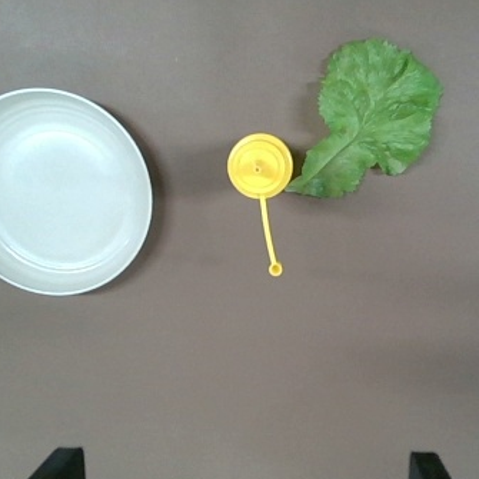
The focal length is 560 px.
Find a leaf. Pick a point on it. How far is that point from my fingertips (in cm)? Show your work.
Where the fingertips would meet: pixel (251, 464), depth: about 16.4 cm
Leaf: pixel (378, 95), depth: about 51.6 cm
Forward = object depth - fingertip depth = 51.6 - 16.4 = 35.2 cm
Right of the fingertips: about 9.5 cm
Down from the fingertips: about -21.6 cm
Straight-line distance = sqrt(forward^2 + right^2 + down^2) = sqrt(35.2^2 + 9.5^2 + (-21.6)^2) = 42.4 cm
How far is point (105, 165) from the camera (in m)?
0.54
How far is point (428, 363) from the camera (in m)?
0.59
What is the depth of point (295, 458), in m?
0.61
